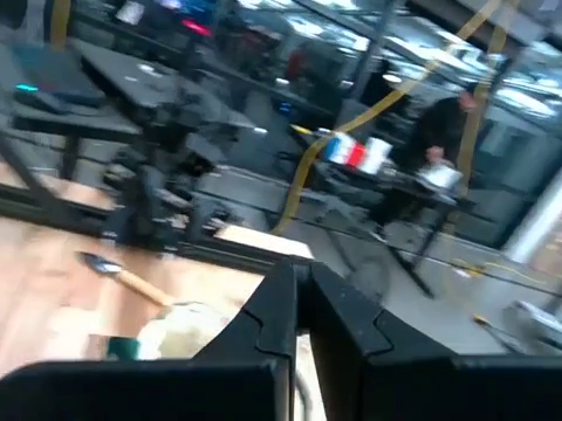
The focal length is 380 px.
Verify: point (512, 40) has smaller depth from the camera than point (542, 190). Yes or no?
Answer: Yes
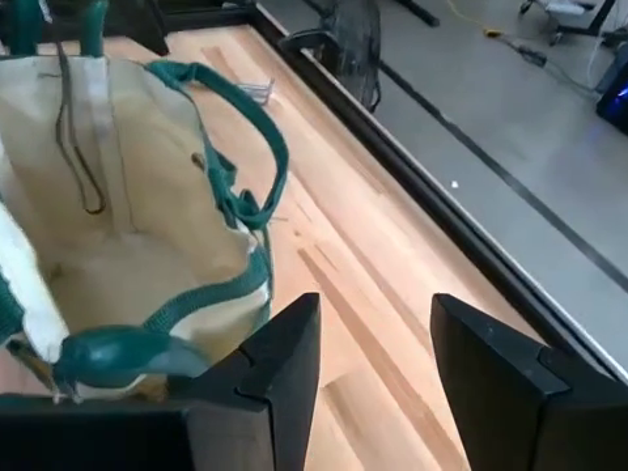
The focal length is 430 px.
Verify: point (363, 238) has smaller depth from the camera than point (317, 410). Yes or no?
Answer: No
